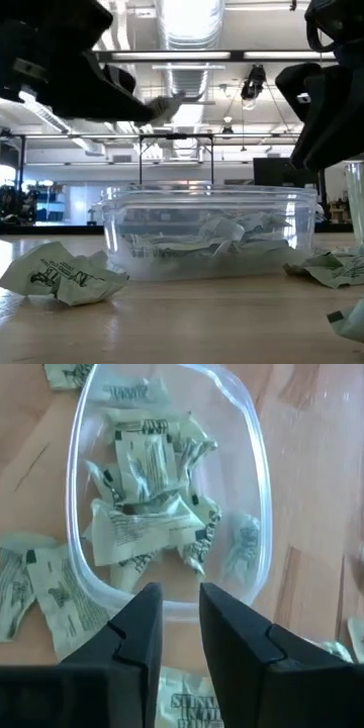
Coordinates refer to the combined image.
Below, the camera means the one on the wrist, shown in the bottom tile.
the surface at (124, 528)/the surface at (252, 710) farther from lens:
The surface at (124, 528)
the surface at (111, 658) distance to camera:
5.9 cm
larger camera distance the surface at (296, 580) or the surface at (18, 562):
The surface at (296, 580)
the surface at (224, 638) to the surface at (179, 649) dist:
9.9 cm
